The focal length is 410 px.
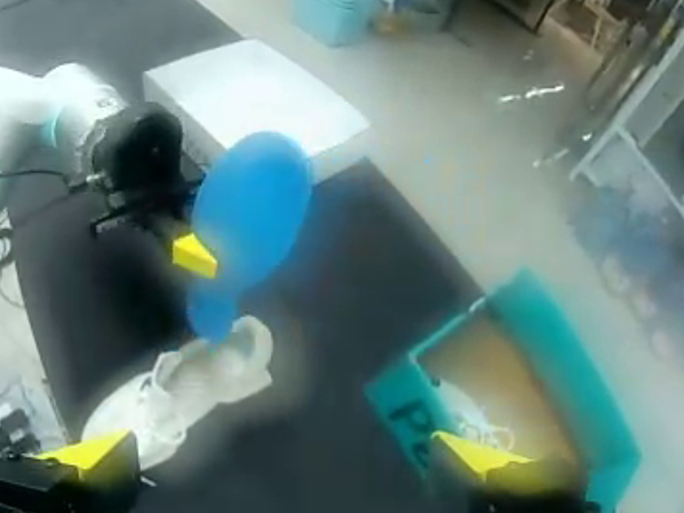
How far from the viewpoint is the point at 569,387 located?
1.939ft

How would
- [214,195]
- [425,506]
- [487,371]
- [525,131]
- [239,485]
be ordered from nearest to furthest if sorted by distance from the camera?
[214,195] → [239,485] → [425,506] → [487,371] → [525,131]

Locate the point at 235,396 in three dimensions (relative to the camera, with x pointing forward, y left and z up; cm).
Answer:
(51.1, 14.2, -18.9)

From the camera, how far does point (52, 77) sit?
1.244 ft

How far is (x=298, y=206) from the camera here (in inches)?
9.80

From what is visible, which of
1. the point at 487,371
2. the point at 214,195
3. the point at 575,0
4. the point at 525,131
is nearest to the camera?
the point at 214,195

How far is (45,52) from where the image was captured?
807mm

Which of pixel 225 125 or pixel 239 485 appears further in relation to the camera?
pixel 225 125

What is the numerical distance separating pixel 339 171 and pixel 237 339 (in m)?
0.42

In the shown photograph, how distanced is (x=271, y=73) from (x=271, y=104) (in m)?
0.11

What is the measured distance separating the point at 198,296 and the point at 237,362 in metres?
0.17

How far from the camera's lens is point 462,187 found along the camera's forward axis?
2119 mm

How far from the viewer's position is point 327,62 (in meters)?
2.44

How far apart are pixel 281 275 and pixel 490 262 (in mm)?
1509

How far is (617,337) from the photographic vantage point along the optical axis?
1915 mm

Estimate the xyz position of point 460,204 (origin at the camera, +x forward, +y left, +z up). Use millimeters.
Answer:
(2044, -617, 274)

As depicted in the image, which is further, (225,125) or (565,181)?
(565,181)

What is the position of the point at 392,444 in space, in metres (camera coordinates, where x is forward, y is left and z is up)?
(0.542, -0.080, -0.270)

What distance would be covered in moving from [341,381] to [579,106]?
278.2 centimetres

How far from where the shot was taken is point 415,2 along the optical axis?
3030 millimetres

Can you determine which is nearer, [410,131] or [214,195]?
[214,195]

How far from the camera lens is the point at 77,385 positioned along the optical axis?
457mm

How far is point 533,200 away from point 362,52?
1517 millimetres
